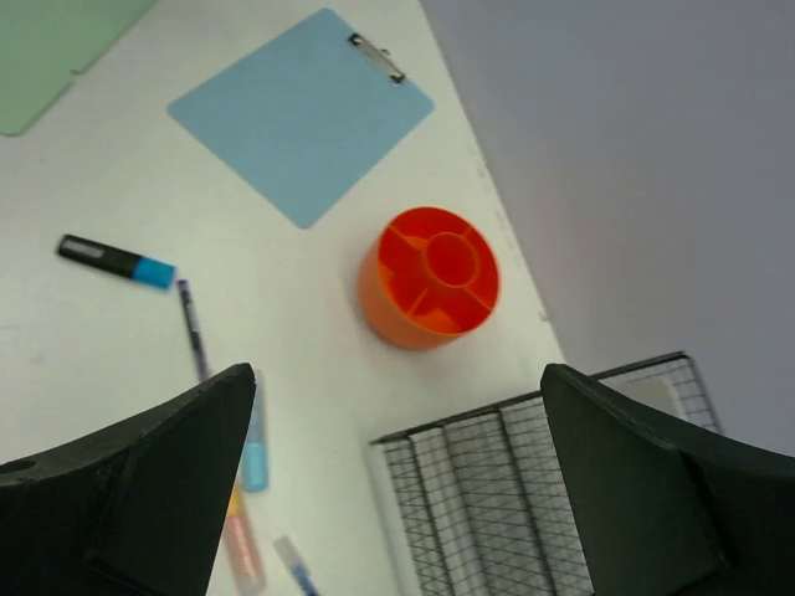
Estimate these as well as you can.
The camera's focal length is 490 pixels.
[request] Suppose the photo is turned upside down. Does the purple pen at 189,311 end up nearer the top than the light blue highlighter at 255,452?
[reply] no
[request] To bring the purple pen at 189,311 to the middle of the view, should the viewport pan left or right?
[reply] left
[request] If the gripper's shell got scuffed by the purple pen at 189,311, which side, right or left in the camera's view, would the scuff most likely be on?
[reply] left
